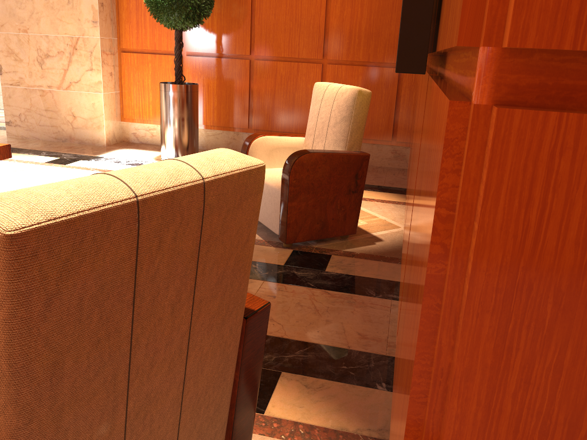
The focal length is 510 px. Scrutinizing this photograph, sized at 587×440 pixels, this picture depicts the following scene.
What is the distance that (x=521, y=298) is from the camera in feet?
1.55

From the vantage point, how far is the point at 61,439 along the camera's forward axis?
0.77m

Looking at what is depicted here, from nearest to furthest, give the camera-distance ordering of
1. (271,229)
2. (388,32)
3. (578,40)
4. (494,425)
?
(578,40) → (494,425) → (271,229) → (388,32)

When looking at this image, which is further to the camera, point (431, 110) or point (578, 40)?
point (431, 110)

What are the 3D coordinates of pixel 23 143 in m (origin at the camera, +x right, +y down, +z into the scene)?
(-3.06, -0.64, 5.76)

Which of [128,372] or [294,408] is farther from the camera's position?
[294,408]

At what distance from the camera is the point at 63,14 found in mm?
5522

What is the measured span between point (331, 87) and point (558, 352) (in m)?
3.01

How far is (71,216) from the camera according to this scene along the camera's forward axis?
0.66m

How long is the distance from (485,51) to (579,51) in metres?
0.08

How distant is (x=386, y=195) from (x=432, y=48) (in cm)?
327

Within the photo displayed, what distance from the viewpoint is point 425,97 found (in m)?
1.28

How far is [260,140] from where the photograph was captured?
11.4ft

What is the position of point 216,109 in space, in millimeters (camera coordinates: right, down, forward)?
(-867, -1020, 5756)

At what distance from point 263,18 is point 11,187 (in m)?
2.96

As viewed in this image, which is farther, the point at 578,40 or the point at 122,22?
the point at 122,22

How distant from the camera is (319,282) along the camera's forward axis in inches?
105

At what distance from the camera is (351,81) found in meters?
5.34

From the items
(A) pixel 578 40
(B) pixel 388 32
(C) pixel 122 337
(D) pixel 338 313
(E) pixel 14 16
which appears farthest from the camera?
(E) pixel 14 16

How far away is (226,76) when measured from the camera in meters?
5.63

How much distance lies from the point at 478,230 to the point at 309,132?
10.1 feet

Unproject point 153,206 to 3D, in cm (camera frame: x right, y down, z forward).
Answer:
(-21, 1, 78)

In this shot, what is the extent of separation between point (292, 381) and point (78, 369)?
1223 mm
